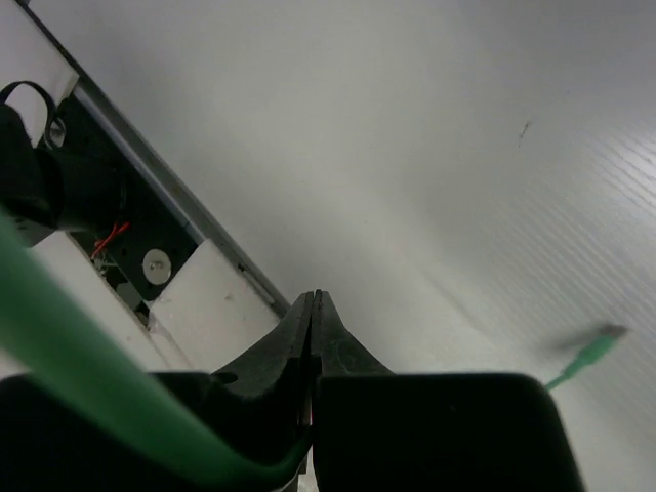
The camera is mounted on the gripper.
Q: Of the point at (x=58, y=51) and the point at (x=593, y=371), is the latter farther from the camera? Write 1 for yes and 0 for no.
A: 0
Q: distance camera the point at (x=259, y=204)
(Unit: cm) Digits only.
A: 29.0
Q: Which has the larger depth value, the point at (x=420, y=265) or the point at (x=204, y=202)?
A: point at (x=204, y=202)
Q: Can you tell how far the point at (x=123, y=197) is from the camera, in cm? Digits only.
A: 33.8
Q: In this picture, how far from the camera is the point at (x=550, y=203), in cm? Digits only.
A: 22.0
